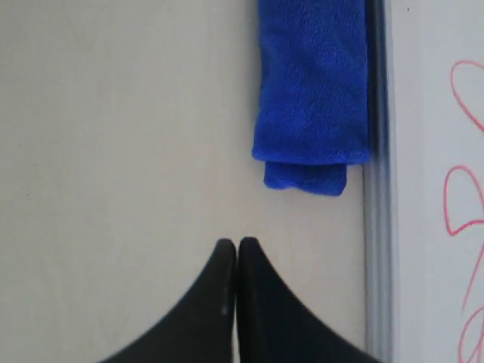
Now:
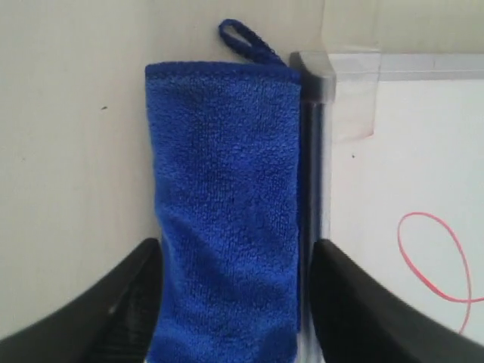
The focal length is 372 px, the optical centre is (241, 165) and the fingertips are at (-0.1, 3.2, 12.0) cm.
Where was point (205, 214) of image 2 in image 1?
[299, 17]
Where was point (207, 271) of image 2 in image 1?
[301, 61]
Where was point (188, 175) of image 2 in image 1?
out of view
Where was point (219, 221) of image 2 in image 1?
[309, 22]
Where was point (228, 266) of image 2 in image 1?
[316, 58]
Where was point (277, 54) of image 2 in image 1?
out of view
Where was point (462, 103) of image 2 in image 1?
out of view
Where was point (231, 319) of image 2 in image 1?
[318, 97]
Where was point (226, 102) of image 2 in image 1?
out of view
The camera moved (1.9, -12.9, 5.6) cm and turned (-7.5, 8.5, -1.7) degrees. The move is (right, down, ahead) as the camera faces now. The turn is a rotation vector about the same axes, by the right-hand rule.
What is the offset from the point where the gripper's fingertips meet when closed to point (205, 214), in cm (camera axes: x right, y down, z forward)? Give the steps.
Match in image 1: (299, 17)
Lens distortion: small
With the camera's turn undone = (299, 17) rotated by (7.5, -8.5, 1.7) degrees = (250, -39)
Parallax in y = -39 - 214 = -253 px
Pixels from centre = -39 - 165 = -204 px
Depth = (focal length × move down - pixels from centre × move ahead) / parallax = (372 × (-12.9) - (-204) × 5.6) / (-253) = (-4798.8 - (-1142.4)) / (-253) = -3656.4 / (-253) = 14.5 cm
Right of the camera = (x - centre x) × depth / focal length = (205 - 241) × 14.5 / 372 = -1.4 cm
Down from the camera = (y - centre y) × depth / focal length = (214 - 165) × 14.5 / 372 = 1.9 cm
Offset = (right, down, depth) - fingertips = (-1.4, 1.9, 14.5) - (-0.1, 3.2, 12.0) = (-1.3, -1.3, 2.5) cm
Would the fingertips close on that exact spot? no
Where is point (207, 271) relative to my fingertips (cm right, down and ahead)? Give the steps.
Match in image 1: (301, 61)
Lens distortion: small
With the camera's turn undone = (301, 61) rotated by (7.5, -8.5, 1.7) degrees = (251, 9)
Parallax in y = 9 - 271 = -262 px
Pixels from centre = 9 - 165 = -156 px
Depth = (focal length × move down - pixels from centre × move ahead) / parallax = (372 × (-12.9) - (-156) × 5.6) / (-262) = (-4798.8 - (-873.6)) / (-262) = -3925.2 / (-262) = 15.0 cm
Right of the camera = (x - centre x) × depth / focal length = (207 - 241) × 15.0 / 372 = -1.4 cm
Down from the camera = (y - centre y) × depth / focal length = (271 - 165) × 15.0 / 372 = 4.3 cm
Offset = (right, down, depth) - fingertips = (-1.4, 4.3, 15.0) - (-0.1, 3.2, 12.0) = (-1.3, 1.1, 3.0) cm
Would the fingertips close on that exact spot? no
